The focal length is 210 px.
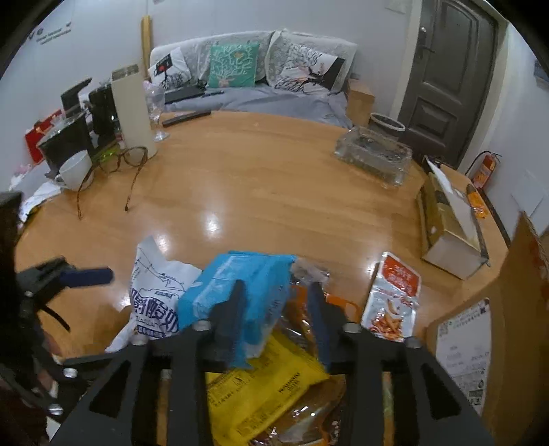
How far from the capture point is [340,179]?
304 millimetres

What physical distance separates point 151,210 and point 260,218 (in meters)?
0.142

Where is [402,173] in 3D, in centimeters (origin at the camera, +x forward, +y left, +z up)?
(30.8, -22.6, 10.4)

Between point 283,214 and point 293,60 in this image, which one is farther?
point 293,60

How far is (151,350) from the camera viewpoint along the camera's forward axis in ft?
0.201

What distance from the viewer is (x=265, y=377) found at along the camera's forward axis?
115 millimetres

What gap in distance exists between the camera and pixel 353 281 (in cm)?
19.0

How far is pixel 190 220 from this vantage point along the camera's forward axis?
0.760 ft

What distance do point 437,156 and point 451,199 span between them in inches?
81.22

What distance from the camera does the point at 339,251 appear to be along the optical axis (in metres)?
0.213

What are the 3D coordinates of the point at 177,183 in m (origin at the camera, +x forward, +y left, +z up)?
(0.279, 0.138, 0.073)

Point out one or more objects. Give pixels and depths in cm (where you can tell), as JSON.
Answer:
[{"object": "blue packet", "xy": [260, 291], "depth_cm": 11.6}, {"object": "yellow packet", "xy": [268, 384]}]

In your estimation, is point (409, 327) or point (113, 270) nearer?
point (409, 327)

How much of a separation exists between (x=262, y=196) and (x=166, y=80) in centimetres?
178.2

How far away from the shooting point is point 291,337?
0.142 meters

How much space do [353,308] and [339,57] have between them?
1.488 meters

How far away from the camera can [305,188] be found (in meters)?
0.281

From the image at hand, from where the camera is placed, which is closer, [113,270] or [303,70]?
[113,270]
